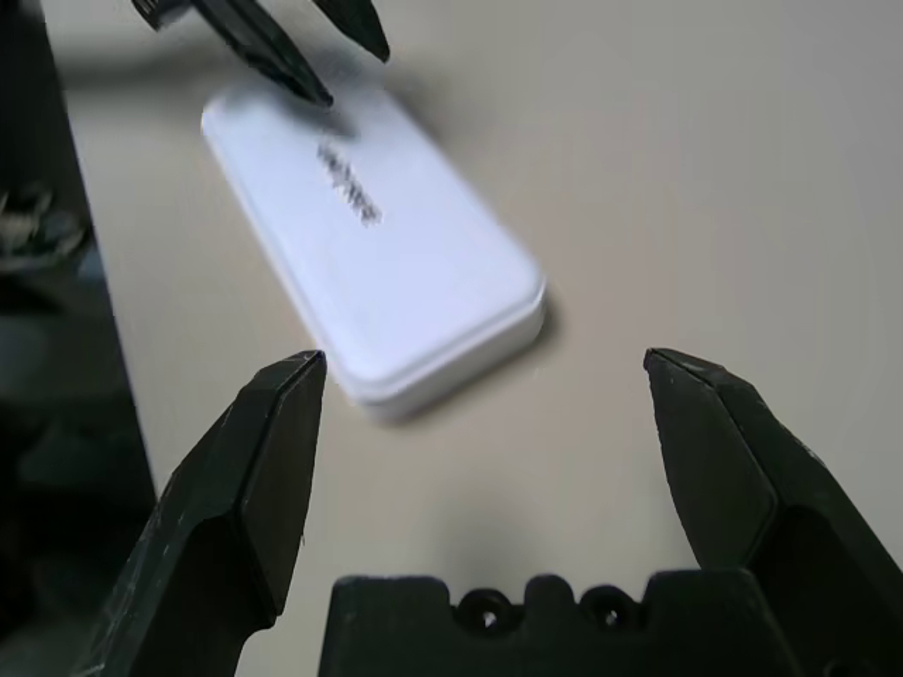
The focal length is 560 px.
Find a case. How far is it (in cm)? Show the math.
Position in the image: (374, 240)
Edge pixels: (277, 274), (459, 175)
Span in pixels = sqrt((459 - 277)^2 + (274 - 175)^2) = 207 px
Physical span ≈ 8.9 cm
Depth = focal length * physical span / span in pixels = 560 * 8.9 / 207 = 24.1 cm
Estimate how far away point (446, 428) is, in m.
0.21
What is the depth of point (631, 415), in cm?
19.9
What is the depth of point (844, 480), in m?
0.18
